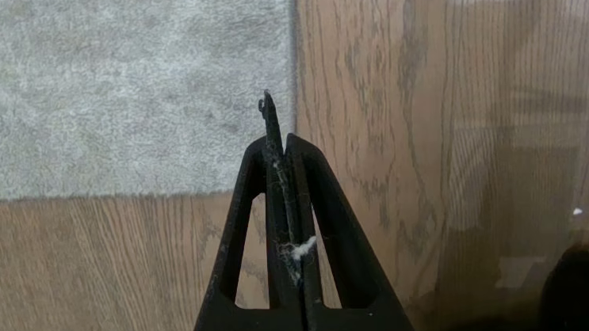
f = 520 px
far object the surface at x=60, y=269 vs the surface at x=204, y=16 = surface at x=60, y=269
the surface at x=67, y=217 depth value (inches) = 19.6
the surface at x=352, y=158 depth estimate (inches) = 19.5
the surface at x=306, y=44 distance from lens (inches) = 17.7
the surface at x=455, y=20 z distance from camera (inches) = 17.8
distance from camera to the surface at x=514, y=142 (inches) = 19.7
